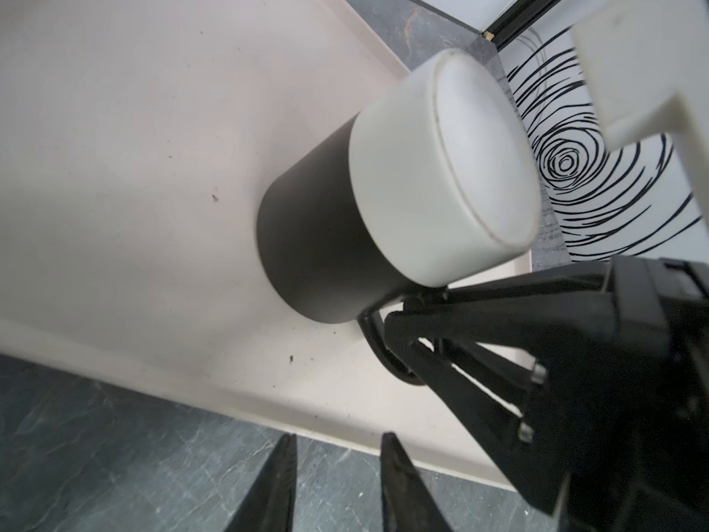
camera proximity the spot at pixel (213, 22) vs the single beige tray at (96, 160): The single beige tray at (96, 160)
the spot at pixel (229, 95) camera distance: 16.3 cm
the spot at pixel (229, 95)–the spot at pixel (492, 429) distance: 19.1 cm
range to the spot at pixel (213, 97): 15.6 cm
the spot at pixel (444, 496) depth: 19.5 cm
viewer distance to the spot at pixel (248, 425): 13.3 cm
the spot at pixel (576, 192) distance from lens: 47.8 cm
